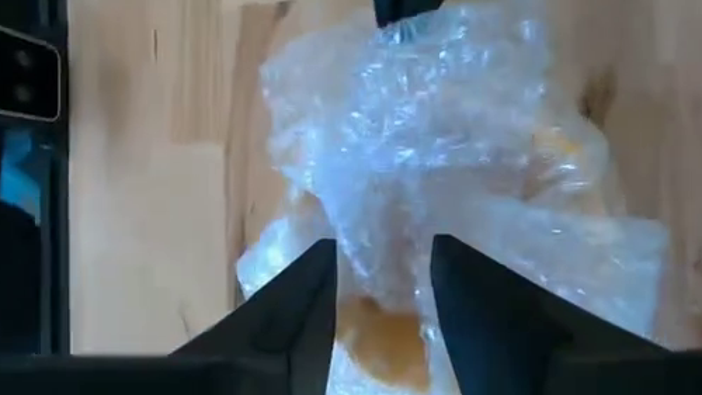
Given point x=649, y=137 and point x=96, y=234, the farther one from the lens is point x=96, y=234.
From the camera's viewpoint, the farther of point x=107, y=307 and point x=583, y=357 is point x=107, y=307.
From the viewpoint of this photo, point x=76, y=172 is 26.0 centimeters away.
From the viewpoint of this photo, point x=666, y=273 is 20.6 centimeters away.
